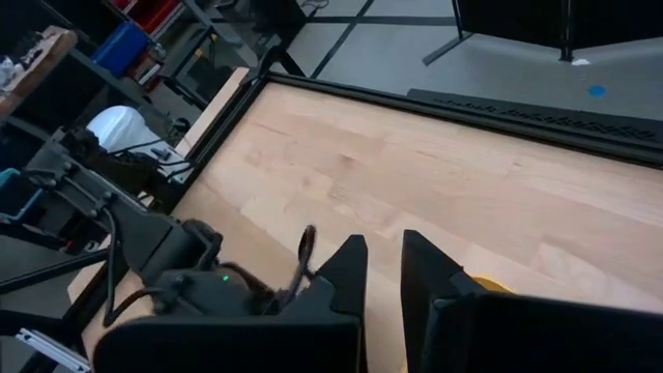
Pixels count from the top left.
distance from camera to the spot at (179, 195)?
787 millimeters

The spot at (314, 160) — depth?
626 millimeters

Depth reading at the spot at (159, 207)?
791 millimeters

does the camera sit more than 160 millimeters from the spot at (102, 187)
yep

